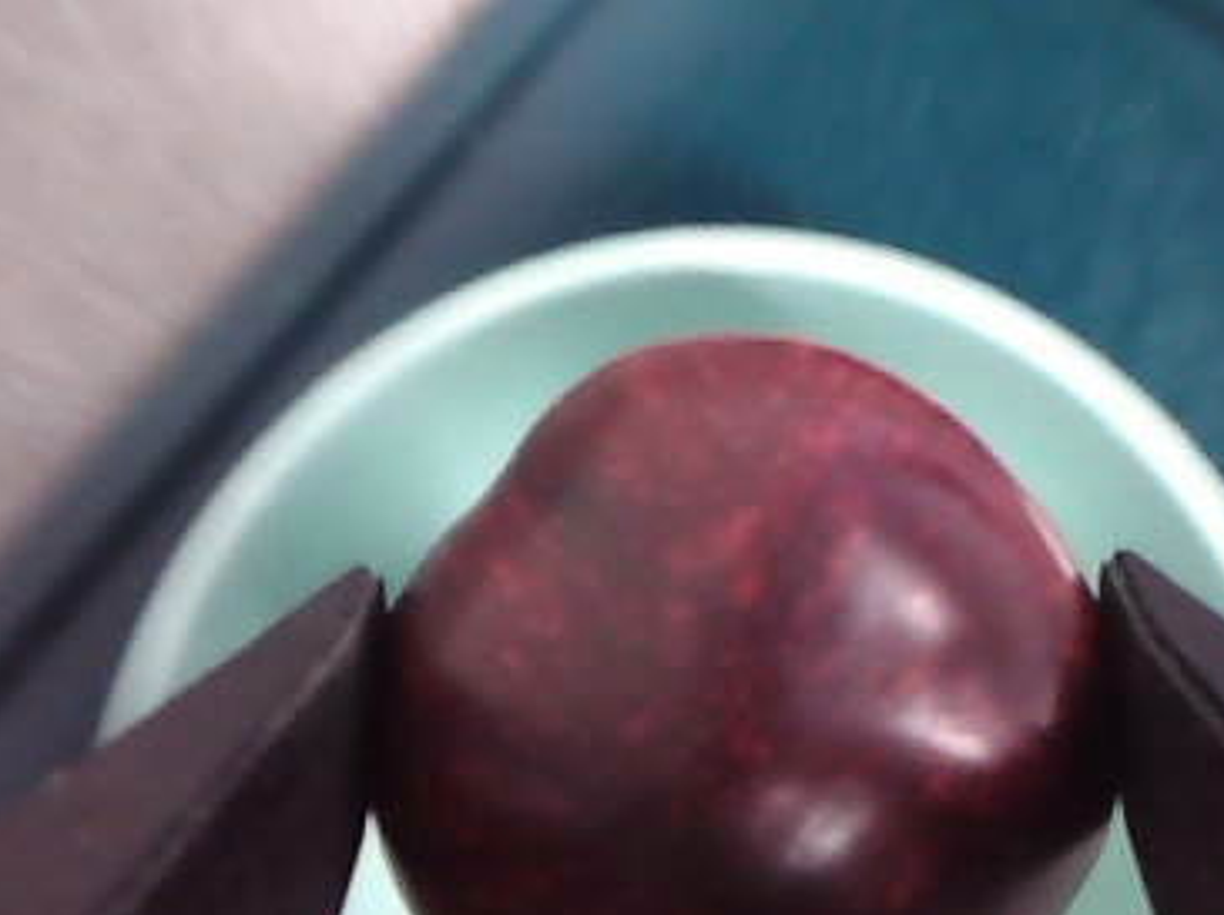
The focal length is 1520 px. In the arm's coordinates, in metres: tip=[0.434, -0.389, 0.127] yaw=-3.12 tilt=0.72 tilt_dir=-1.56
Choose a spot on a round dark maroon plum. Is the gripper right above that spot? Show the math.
Round dark maroon plum: at (749, 759)
Where the gripper would land: (761, 606)
Offset right in the image: about -0.001 m
Offset up in the image: about -0.012 m
Image right, in the arm's axes = (cos(yaw), sin(yaw)) = (cos(-3.12), sin(-3.12)) = (-1.000, -0.022)
Image up, in the arm's axes = (-sin(yaw), cos(yaw)) = (0.022, -1.000)
Move = offset right * image right + offset up * image up = -0.001 * (-1.000, -0.022) + (-0.012) * (0.022, -1.000) = (0.001, 0.012) m
New position = tip + move = (0.434, -0.389) + (0.001, 0.012) = (0.435, -0.377) m
Length of the move = sqrt(0.001^2 + 0.012^2) = 0.012 m
Lined up (within 0.02 m)? 0.012 < 0.02, so yes
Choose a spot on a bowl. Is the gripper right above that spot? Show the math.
Bowl: at (400, 437)
Where the gripper would land: (761, 606)
Offset right in the image: about -0.038 m
Offset up in the image: about 0.024 m
Image right, in the arm's axes = (cos(yaw), sin(yaw)) = (cos(-3.12), sin(-3.12)) = (-1.000, -0.022)
Image up, in the arm's axes = (-sin(yaw), cos(yaw)) = (0.022, -1.000)
Move = offset right * image right + offset up * image up = -0.038 * (-1.000, -0.022) + 0.024 * (0.022, -1.000) = (0.039, -0.023) m
New position = tip + move = (0.434, -0.389) + (0.039, -0.023) = (0.473, -0.412) m
Length of the move = sqrt(0.039^2 + (-0.023)^2) = 0.045 m
Lined up (within 0.02 m)? 0.045 >= 0.02, so no
